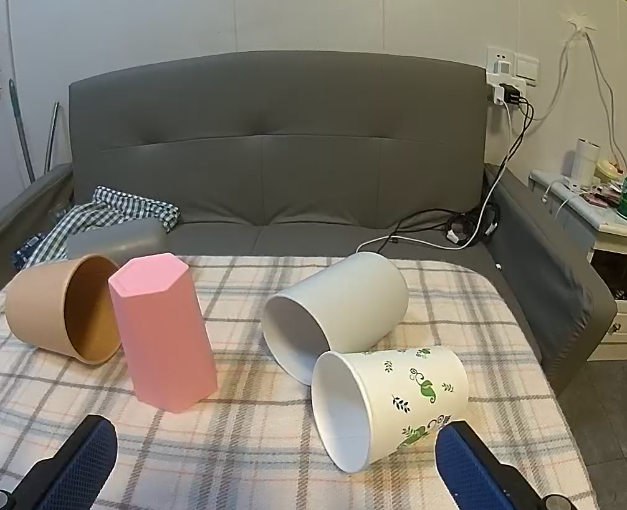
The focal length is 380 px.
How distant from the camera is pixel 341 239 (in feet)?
3.015

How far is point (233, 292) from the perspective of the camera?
14.63 inches

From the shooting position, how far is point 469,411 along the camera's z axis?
0.807ft

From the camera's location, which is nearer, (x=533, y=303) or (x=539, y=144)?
(x=533, y=303)

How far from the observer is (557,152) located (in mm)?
1028

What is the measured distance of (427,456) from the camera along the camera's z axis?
214mm

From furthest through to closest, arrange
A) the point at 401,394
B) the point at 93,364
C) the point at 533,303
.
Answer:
the point at 533,303
the point at 93,364
the point at 401,394

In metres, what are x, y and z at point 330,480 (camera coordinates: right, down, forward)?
(0.012, 0.132, 0.200)

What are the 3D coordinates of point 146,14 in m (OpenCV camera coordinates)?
(-0.449, -0.718, 0.877)

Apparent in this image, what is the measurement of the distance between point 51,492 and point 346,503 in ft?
0.580

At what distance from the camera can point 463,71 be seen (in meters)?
0.851

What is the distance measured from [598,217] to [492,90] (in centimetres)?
42.4

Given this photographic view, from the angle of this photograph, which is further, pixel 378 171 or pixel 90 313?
pixel 378 171

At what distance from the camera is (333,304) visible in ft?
0.816

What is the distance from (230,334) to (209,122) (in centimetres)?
76.0

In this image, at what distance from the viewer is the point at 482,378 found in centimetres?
27.5

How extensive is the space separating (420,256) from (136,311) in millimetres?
731

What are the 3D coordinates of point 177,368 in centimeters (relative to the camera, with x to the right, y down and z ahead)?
(-8.8, 7.2, 23.0)

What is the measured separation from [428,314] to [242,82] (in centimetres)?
78.1

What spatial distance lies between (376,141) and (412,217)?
21.5cm

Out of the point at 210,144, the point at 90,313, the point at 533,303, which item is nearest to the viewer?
the point at 90,313

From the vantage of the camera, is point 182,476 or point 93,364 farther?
point 93,364

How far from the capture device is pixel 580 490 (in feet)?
0.579
